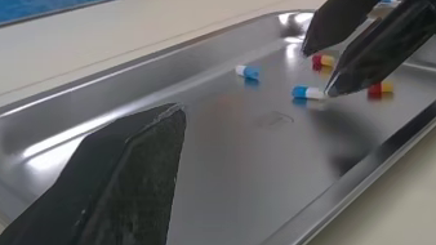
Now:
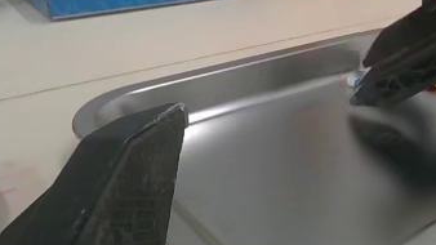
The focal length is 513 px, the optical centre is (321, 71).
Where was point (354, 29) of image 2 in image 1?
[241, 18]
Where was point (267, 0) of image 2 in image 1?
out of view
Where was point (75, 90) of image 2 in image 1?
out of view
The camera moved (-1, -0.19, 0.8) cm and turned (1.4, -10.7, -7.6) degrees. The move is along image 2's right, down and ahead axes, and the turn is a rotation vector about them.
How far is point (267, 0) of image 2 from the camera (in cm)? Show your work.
Same point in image 1: out of view, so can't triangulate
Depth by eye ≈ 61.9 cm
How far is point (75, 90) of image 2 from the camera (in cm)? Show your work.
Same point in image 1: out of view, so can't triangulate
Depth by eye ≈ 35.3 cm
